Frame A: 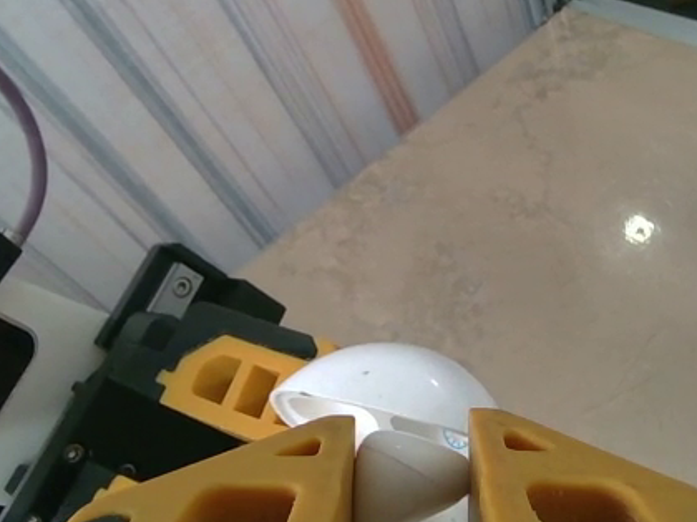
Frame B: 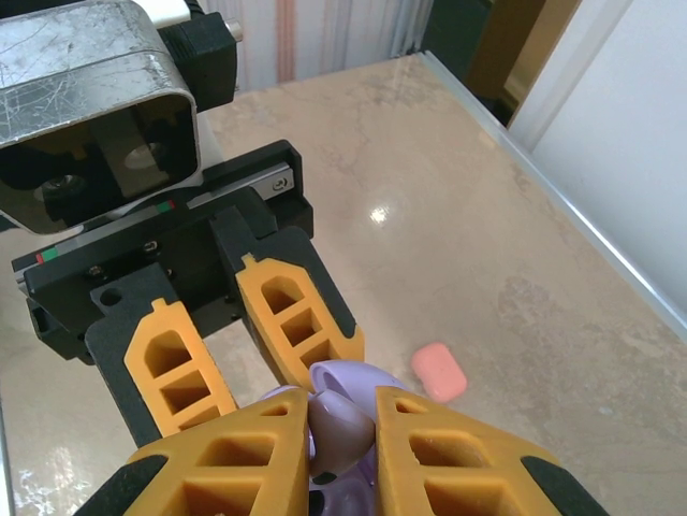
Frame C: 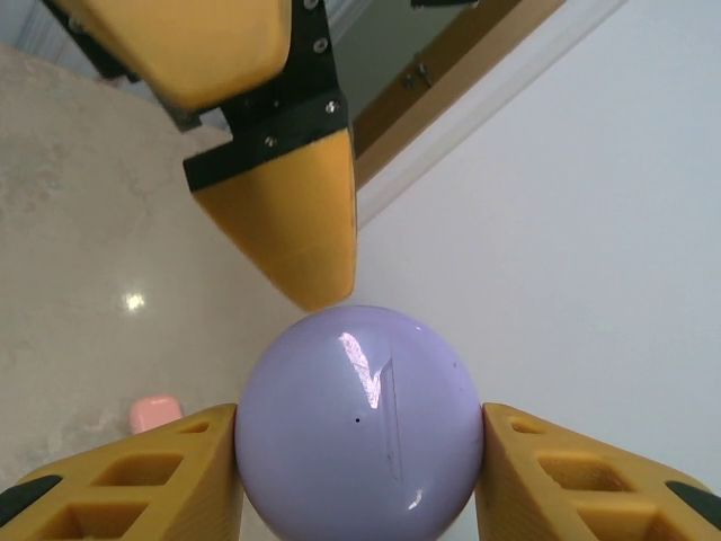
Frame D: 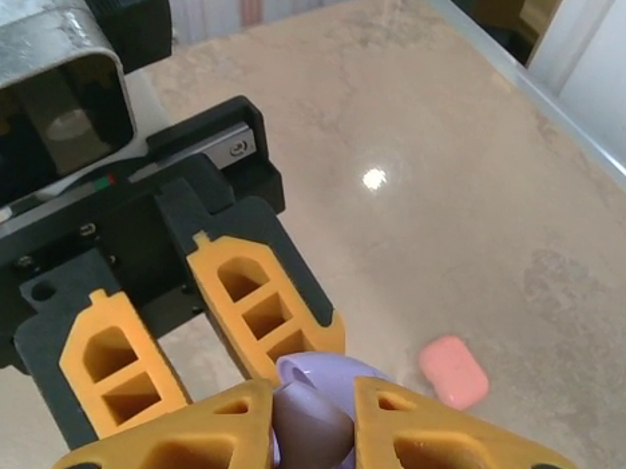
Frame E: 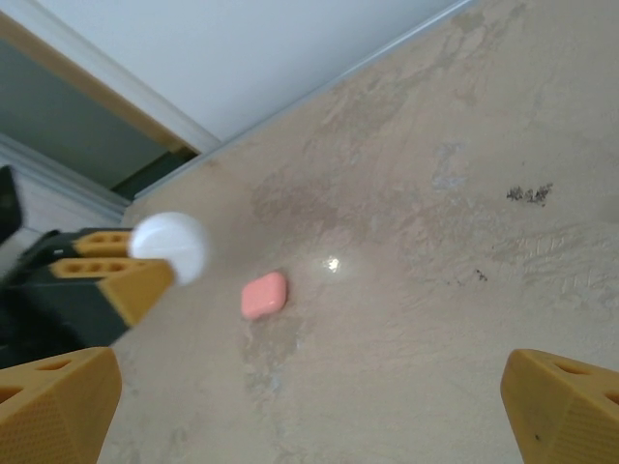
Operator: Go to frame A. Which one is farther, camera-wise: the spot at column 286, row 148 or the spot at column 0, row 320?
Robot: Farther: the spot at column 286, row 148
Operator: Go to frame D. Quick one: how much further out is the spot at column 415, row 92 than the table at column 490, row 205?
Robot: Just about 8.6 centimeters.
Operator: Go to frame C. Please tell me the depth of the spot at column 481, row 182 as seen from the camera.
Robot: 66.8 centimeters, roughly.
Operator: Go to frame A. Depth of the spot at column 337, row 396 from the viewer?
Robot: Estimated at 11.5 centimeters.
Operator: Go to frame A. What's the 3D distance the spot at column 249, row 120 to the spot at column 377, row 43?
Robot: ~17.2 centimeters
